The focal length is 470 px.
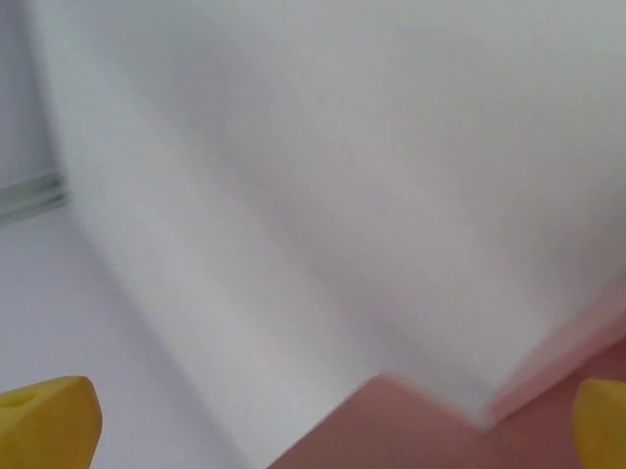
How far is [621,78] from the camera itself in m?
0.118

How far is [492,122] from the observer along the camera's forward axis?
15.0 centimetres

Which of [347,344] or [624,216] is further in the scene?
[347,344]

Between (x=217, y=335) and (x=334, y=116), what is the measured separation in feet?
0.898

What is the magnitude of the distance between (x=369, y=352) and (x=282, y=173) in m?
0.107

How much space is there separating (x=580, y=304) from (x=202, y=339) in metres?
0.369

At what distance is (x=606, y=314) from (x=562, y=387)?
0.034 metres

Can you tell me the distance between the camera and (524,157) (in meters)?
0.146

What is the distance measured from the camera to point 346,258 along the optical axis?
9.37 inches

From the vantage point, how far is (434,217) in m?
0.185

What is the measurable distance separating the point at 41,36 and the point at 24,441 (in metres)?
0.517

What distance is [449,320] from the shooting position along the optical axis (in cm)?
20.0

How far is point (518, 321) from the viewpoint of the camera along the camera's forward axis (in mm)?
173

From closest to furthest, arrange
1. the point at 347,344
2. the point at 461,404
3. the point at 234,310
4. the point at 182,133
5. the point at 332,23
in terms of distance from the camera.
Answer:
the point at 332,23 < the point at 461,404 < the point at 347,344 < the point at 182,133 < the point at 234,310

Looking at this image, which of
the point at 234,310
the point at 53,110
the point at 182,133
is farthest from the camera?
the point at 53,110

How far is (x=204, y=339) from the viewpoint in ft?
1.487

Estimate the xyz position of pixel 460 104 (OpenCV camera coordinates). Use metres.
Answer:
(0.050, -0.044, 0.156)

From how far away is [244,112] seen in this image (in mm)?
258

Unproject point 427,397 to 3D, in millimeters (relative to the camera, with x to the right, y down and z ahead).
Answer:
(57, 81, 233)

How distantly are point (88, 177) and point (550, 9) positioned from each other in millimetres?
527

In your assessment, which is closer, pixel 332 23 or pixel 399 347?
pixel 332 23

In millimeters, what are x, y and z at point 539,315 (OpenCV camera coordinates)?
(81, 29, 165)
